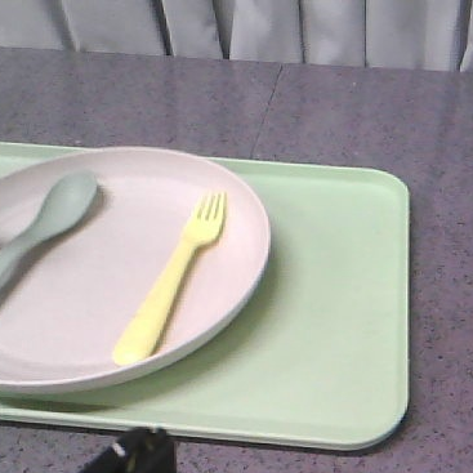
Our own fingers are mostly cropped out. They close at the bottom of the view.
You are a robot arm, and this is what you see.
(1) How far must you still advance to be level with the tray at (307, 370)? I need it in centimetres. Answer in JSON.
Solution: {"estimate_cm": 22.9}
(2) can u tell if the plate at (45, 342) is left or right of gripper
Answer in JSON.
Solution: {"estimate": "left"}
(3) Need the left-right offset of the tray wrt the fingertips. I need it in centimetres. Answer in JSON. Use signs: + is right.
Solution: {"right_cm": -1.6}
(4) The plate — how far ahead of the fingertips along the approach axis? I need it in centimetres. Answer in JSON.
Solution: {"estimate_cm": 24.5}
